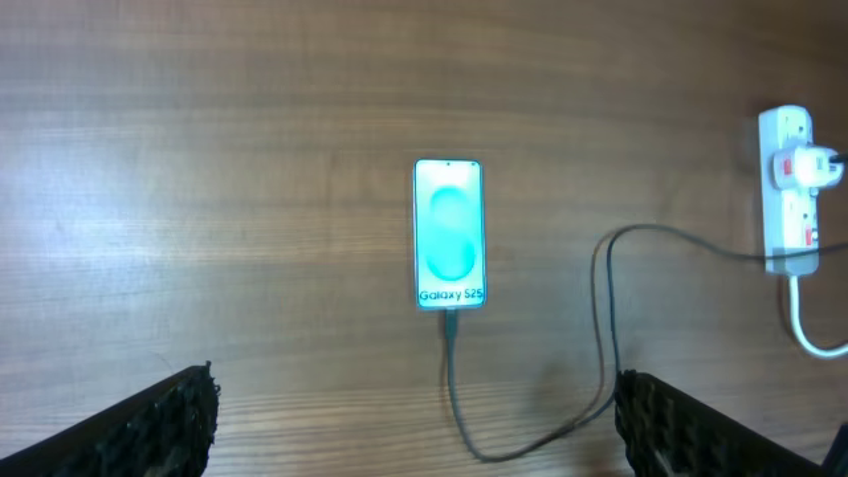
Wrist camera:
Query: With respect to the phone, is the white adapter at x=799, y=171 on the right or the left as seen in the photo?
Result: right
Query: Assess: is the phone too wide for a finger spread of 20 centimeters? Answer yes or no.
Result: no
